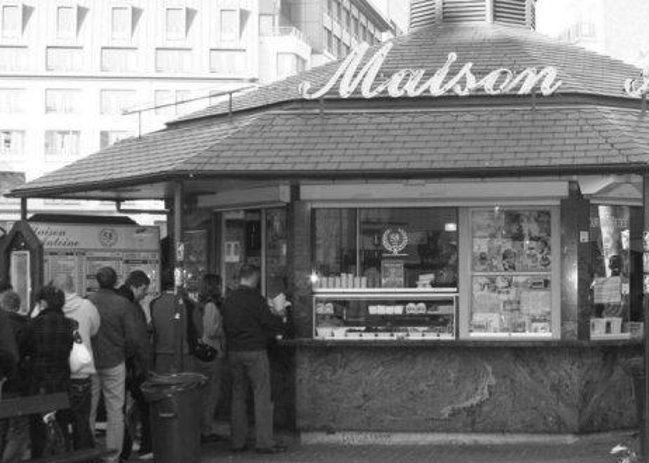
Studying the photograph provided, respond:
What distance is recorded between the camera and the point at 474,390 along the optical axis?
1128 centimetres

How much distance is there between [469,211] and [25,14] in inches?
2767

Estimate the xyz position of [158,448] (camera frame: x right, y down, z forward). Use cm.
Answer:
(-150, 195, 984)

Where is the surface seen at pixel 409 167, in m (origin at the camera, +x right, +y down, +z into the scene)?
(0.84, -0.63, 10.79)

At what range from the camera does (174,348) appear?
427 inches

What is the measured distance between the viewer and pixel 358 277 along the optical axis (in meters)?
11.9

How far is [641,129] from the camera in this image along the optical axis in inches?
448

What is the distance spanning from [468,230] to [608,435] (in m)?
2.61

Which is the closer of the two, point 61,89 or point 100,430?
point 100,430

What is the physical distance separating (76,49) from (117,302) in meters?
69.0

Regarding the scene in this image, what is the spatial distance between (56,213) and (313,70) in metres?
3.84

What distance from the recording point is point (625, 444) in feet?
36.5

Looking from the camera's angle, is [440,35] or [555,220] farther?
[440,35]

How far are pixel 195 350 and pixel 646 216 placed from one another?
4.75 metres

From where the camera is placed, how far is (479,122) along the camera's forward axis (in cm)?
1164

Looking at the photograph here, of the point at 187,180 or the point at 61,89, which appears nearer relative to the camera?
the point at 187,180

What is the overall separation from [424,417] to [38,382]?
418 cm

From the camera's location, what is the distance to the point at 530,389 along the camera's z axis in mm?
11203

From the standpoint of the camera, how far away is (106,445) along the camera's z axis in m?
11.2

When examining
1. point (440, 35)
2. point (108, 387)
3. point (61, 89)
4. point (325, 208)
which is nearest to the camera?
point (108, 387)

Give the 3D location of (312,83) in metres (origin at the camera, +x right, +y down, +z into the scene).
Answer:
(-0.14, -1.75, 13.03)

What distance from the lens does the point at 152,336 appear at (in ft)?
36.9

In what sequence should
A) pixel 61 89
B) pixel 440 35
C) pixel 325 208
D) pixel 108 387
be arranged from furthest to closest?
pixel 61 89 > pixel 440 35 > pixel 325 208 > pixel 108 387
